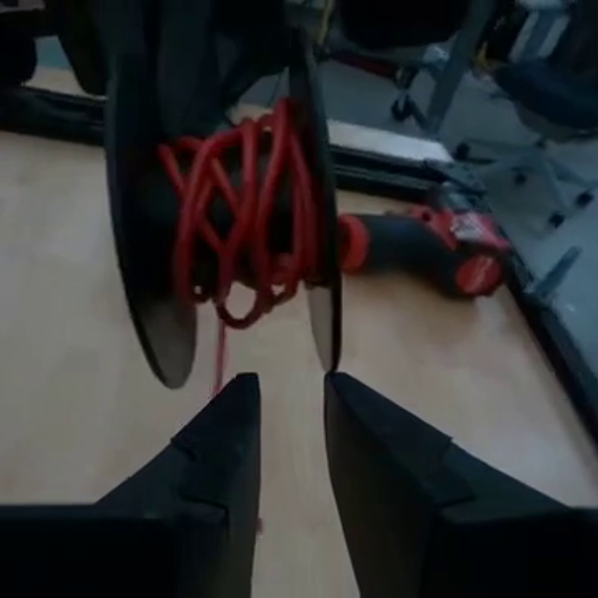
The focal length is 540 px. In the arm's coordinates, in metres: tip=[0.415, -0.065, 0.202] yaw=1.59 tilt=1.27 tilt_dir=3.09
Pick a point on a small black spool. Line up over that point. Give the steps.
Small black spool: pixel (145, 205)
Spot straight below the gripper: below the image
Gap right in the image ≈ -0.035 m
Gap up in the image ≈ 0.013 m
Image right, in the arm's axes = (cos(yaw), sin(yaw)) = (cos(1.59), sin(1.59)) = (-0.019, 1.000)
Image up, in the arm's axes = (-sin(yaw), cos(yaw)) = (-1.000, -0.019)
Move = gap right × image right + gap up × image up = -0.035 × (-0.019, 1.000) + 0.013 × (-1.000, -0.019) = (-0.012, -0.035) m
New position = tip + move = (0.415, -0.065) + (-0.012, -0.035) = (0.403, -0.100) m
Length of the move = √((-0.012)² + (-0.035)²) = 0.037 m
Lined up already (within 0.02 m)? 0.037 ≥ 0.02, so no
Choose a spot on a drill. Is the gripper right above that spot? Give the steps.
Drill: pixel (437, 241)
Spot straight below the gripper: below the image
Gap right in the image ≈ 0.195 m
Gap up in the image ≈ 0.330 m
Image right, in the arm's axes = (cos(yaw), sin(yaw)) = (cos(1.59), sin(1.59)) = (-0.019, 1.000)
Image up, in the arm's axes = (-sin(yaw), cos(yaw)) = (-1.000, -0.019)
Move = gap right × image right + gap up × image up = 0.195 × (-0.019, 1.000) + 0.330 × (-1.000, -0.019) = (-0.334, 0.189) m
New position = tip + move = (0.415, -0.065) + (-0.334, 0.189) = (0.081, 0.124) m
Length of the move = √((-0.334)² + 0.189²) = 0.384 m
Lined up (within 0.02 m)? 0.384 ≥ 0.02, so no
